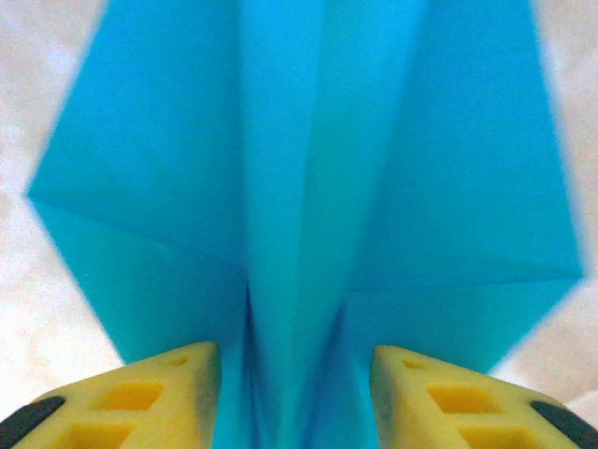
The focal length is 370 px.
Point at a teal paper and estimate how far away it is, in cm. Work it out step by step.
Pixel: (302, 184)
Endpoints: (46, 224), (572, 224)
Span in the image = 572 − 46 = 526 px
True span ≈ 14.2 cm
Depth = focal length × true span ÷ span in the image = 370 × 14.2 ÷ 526 = 10.0 cm
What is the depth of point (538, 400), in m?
0.06
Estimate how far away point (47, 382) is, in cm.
11.0
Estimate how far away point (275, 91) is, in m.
0.10
